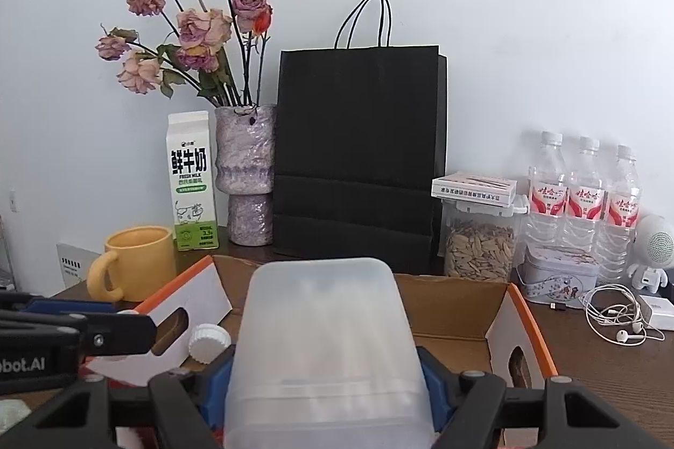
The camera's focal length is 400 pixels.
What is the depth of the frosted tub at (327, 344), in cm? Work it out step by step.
Actual size ≈ 5.5 cm
Edge pixels: (232, 366), (421, 364)
Apparent size = √((421 − 232)² + (366 − 364)²) = 189 px
Distance = focal length × actual size ÷ apparent size = 400 × 5.5 ÷ 189 = 11.6 cm
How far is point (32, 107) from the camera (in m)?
1.038
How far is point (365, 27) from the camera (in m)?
0.577
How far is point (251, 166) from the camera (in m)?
0.622
